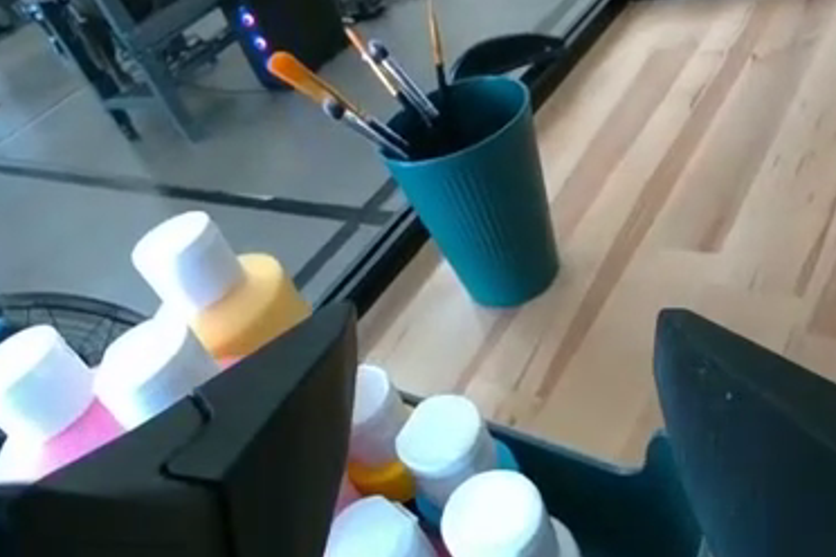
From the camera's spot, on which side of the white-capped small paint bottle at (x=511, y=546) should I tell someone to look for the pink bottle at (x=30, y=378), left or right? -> left
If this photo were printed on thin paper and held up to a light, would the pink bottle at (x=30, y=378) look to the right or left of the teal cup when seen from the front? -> left
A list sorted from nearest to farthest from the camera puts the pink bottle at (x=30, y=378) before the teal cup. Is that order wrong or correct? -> correct
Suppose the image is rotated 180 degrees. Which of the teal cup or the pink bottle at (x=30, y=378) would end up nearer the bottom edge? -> the teal cup
